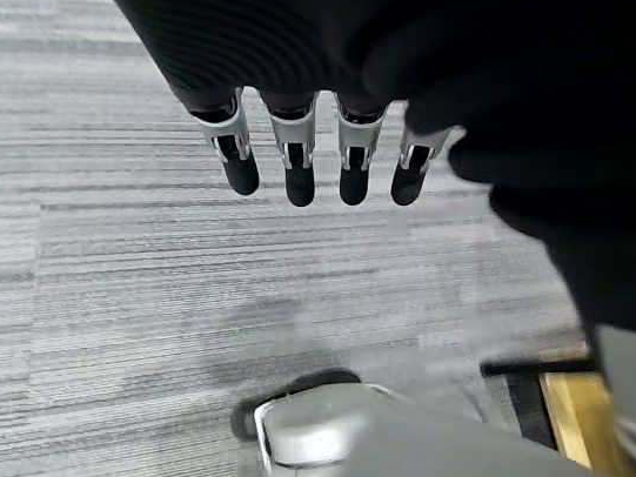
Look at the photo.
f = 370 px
Which sits further from the lens, point [563, 423] or point [179, 68]? point [563, 423]
What depth would a depth sensor at the camera report for point [575, 454]? Report lengths in cm. Number only. 45.7
depth of point [524, 354]
Report lengths in cm. Number only. 60.6
depth of point [242, 4]
Report lengths in cm. Number only. 6.9
depth from camera for point [0, 360]
Report lengths in cm. Number only. 45.0
Point [2, 308] is how far from the camera? Report lengths in cm. Number only. 47.0
